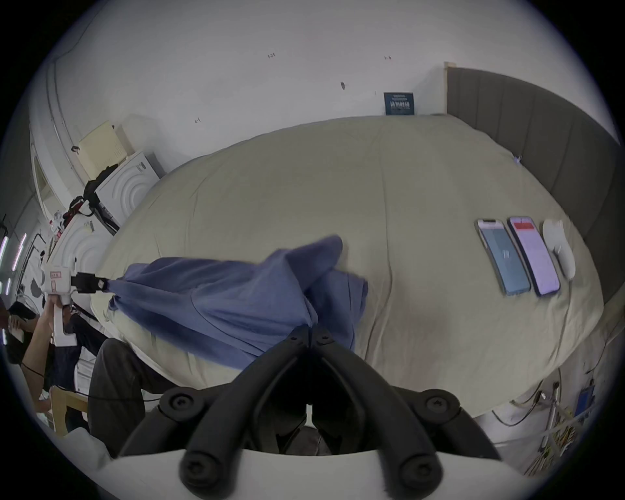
The surface at (280,136) has a depth from the camera of 766mm.
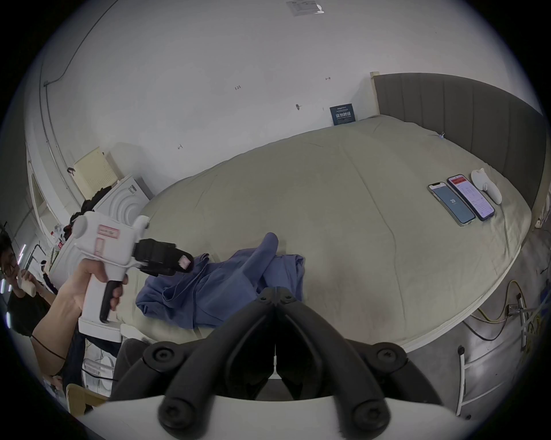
The surface at (400,166) has a depth from the camera of 377mm.
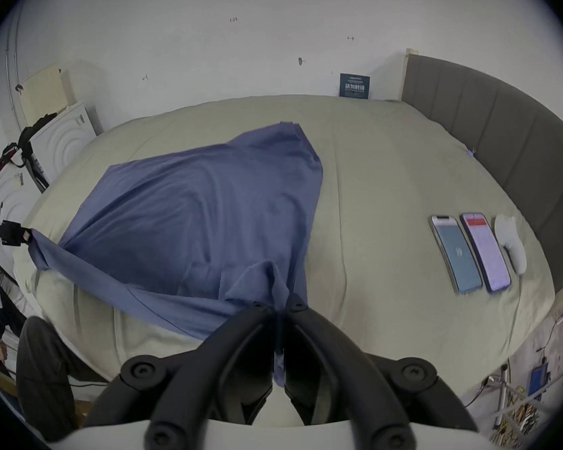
The surface at (223,245) has a depth from the camera of 251mm.
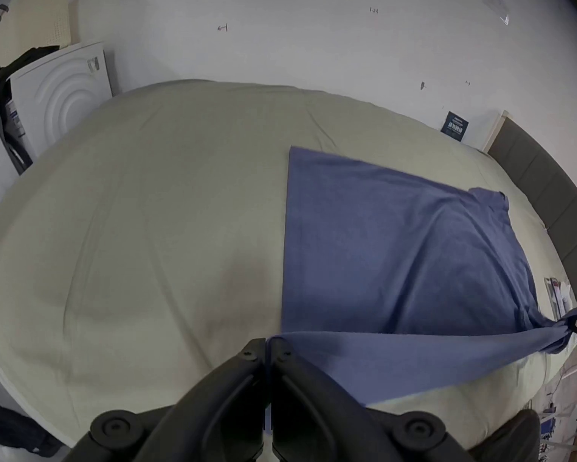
The surface at (369,111) has a depth from the camera of 721mm.
